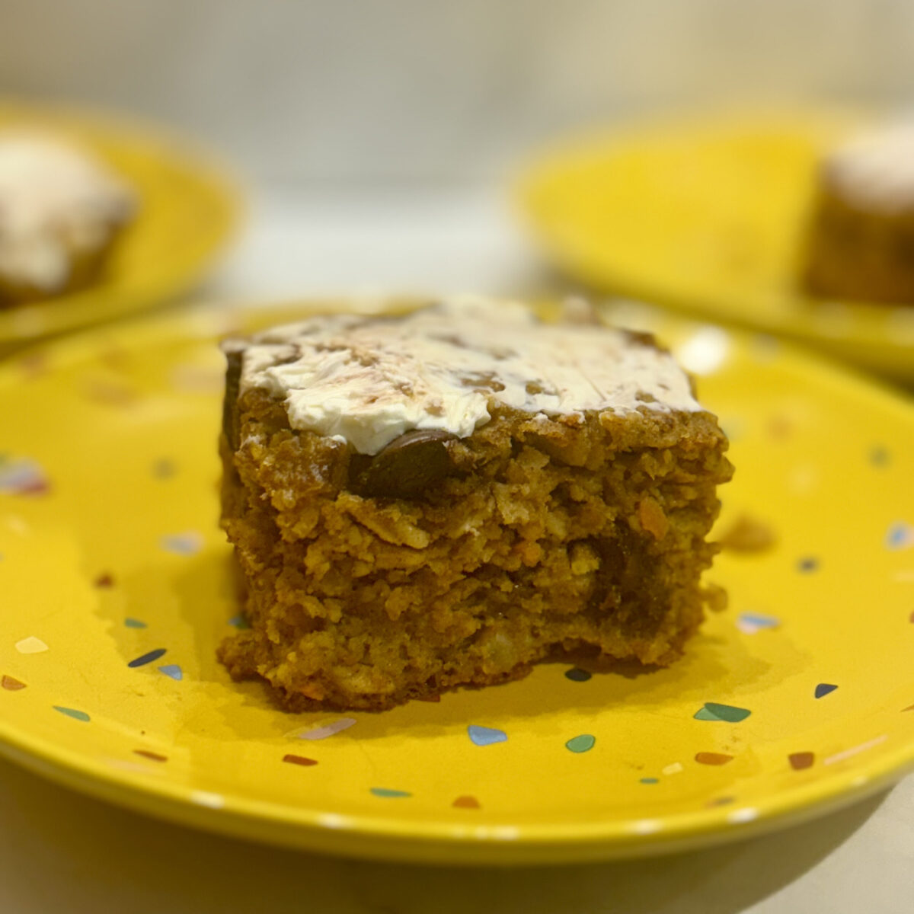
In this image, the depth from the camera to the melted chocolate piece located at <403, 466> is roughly 20cm.
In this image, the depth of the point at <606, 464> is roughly 21cm.
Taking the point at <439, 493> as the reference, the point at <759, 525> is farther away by 4cm.
